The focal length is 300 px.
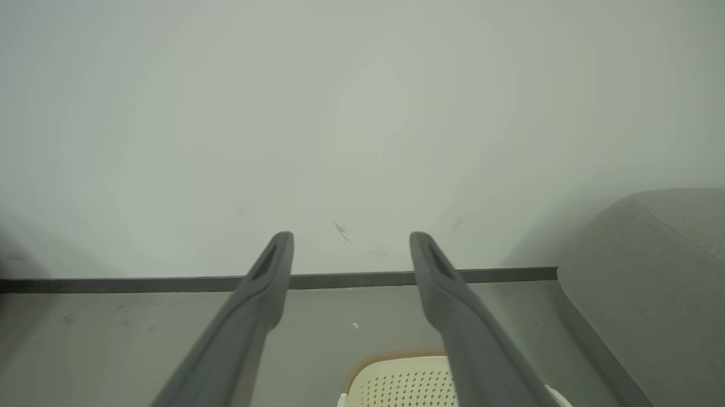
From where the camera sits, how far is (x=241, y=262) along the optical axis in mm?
662

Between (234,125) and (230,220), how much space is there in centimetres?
20.2

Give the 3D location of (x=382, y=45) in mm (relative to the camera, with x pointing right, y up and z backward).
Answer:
(31, 237, -440)

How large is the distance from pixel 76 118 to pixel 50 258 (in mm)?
382

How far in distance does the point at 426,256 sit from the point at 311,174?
0.477m

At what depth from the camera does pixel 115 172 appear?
0.523 metres

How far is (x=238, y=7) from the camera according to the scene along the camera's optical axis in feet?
1.310

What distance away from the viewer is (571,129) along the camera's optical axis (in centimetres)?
53.3

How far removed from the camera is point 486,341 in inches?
2.61

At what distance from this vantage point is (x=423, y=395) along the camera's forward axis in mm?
479

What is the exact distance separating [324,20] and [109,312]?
2.402ft

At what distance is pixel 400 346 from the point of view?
0.589 meters

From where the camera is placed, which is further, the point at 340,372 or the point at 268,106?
the point at 340,372

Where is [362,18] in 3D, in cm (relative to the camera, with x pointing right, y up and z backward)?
(0.1, 26.5, -41.7)

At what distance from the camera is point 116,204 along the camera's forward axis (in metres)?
0.560

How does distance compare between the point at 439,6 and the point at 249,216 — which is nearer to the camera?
the point at 439,6

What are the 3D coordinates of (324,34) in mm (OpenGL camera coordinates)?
(-54, 247, -426)

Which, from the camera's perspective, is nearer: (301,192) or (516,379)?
(516,379)

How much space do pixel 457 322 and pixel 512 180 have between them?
0.587 meters

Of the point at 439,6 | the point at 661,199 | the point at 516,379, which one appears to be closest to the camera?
the point at 516,379

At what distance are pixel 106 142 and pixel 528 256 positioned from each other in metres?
0.902

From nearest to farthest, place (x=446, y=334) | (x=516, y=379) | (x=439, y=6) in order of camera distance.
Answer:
(x=516, y=379) → (x=446, y=334) → (x=439, y=6)

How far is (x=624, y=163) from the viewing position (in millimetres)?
581
